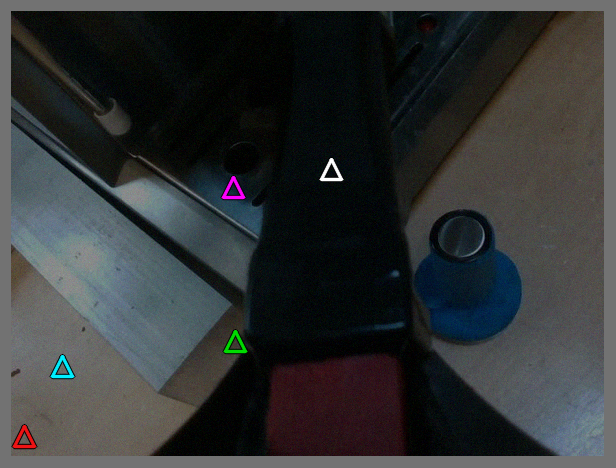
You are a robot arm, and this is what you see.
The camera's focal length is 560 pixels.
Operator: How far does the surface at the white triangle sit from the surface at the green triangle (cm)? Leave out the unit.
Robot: 19.7
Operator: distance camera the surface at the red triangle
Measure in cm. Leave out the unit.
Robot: 31.8
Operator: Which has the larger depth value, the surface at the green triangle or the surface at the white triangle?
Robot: surface at the green triangle
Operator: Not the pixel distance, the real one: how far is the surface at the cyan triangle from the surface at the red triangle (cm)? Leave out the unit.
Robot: 4.2
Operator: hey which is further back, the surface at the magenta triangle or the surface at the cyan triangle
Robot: surface at the cyan triangle
